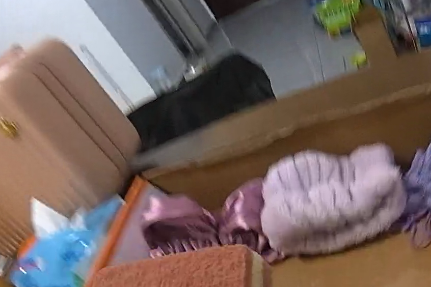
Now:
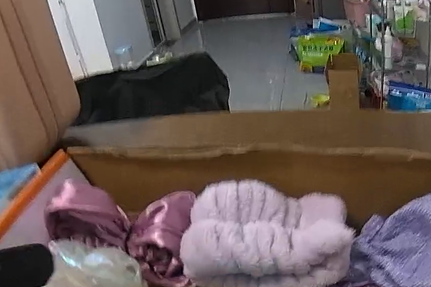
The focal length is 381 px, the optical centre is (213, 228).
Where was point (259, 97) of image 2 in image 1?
[301, 75]
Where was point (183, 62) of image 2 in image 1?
[218, 67]
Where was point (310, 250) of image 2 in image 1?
[367, 195]
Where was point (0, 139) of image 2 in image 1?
[79, 185]
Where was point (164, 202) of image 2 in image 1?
[238, 192]
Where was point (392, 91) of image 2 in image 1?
[420, 29]
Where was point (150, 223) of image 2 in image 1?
[232, 212]
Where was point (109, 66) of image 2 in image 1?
[150, 91]
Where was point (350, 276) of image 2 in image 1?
[408, 209]
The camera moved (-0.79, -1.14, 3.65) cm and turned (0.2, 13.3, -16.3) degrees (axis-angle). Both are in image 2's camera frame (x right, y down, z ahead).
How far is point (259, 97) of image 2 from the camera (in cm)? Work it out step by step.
In image 1: (301, 75)
Lens distortion: too large to triangulate
Depth by eye: about 221.8 cm
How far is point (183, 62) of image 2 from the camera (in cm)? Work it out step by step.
In image 1: (218, 67)
Lens distortion: too large to triangulate
Depth by eye: about 94.0 cm
